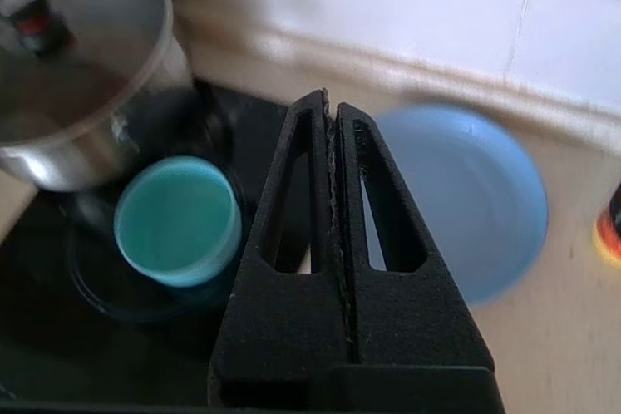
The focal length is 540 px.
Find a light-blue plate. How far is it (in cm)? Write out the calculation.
Position in the image: (464, 202)
Edge pixels: (436, 106), (521, 277)
Apparent size = √((521 − 436)² + (277 − 106)²) = 191 px
Actual size ≈ 17.4 cm
Depth = focal length × actual size / apparent size = 540 × 17.4 / 191 = 49.2 cm
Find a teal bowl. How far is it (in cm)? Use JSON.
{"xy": [178, 220], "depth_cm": 53.7}
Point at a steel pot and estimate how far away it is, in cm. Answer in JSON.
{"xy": [65, 78], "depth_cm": 53.8}
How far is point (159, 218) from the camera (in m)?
0.536
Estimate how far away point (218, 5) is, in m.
0.608
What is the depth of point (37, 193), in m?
0.606
